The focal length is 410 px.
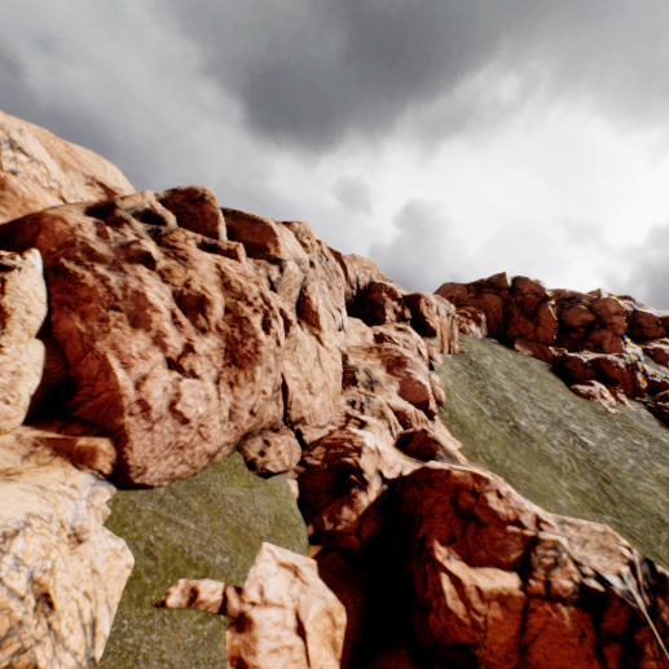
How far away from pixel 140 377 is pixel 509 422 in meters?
32.6

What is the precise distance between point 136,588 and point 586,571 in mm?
11123

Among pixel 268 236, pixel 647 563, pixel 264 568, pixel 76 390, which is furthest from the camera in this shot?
pixel 268 236

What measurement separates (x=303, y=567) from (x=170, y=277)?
895 cm

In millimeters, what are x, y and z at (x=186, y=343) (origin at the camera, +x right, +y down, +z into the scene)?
(-4020, 270, 11537)

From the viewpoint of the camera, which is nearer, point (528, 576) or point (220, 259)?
point (528, 576)

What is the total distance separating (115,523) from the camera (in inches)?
345

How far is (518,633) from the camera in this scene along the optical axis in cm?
945

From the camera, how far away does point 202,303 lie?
12467 millimetres

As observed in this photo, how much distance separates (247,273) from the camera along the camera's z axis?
14386mm

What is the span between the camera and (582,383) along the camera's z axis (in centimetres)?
5184

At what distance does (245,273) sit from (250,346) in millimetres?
3097

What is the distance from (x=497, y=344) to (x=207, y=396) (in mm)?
50332

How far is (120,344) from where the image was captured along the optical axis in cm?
1065

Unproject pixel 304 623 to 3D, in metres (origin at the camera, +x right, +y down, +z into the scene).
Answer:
(-0.64, 6.37, 8.93)

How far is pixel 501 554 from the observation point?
10.9 metres

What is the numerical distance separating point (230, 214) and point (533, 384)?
40.5 metres

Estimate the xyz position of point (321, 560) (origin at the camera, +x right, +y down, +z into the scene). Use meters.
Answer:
(-0.33, 6.03, 10.81)

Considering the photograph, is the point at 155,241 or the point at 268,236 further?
the point at 268,236

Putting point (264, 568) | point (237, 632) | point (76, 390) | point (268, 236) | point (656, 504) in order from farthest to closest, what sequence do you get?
point (656, 504)
point (268, 236)
point (76, 390)
point (264, 568)
point (237, 632)

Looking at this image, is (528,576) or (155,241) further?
(155,241)

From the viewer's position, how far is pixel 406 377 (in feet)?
87.0

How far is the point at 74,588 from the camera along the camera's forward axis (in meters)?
6.85
